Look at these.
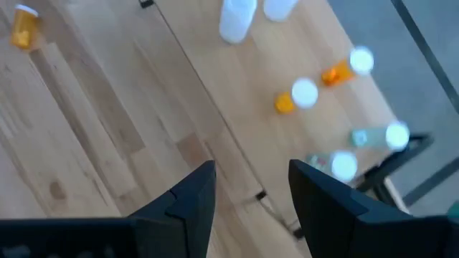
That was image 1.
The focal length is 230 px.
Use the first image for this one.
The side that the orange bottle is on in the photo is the right.
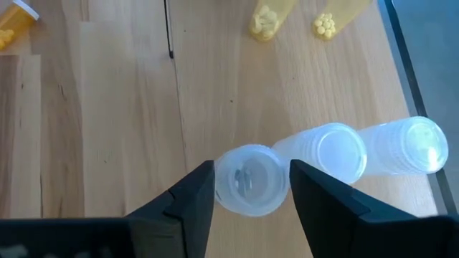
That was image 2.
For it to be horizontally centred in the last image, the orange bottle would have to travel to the right.
